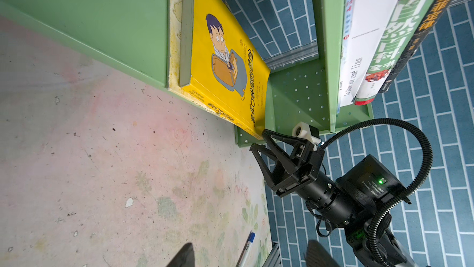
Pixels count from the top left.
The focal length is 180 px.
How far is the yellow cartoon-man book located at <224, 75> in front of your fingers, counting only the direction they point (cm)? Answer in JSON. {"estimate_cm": 19.4}
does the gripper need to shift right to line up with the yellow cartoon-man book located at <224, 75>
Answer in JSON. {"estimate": false}
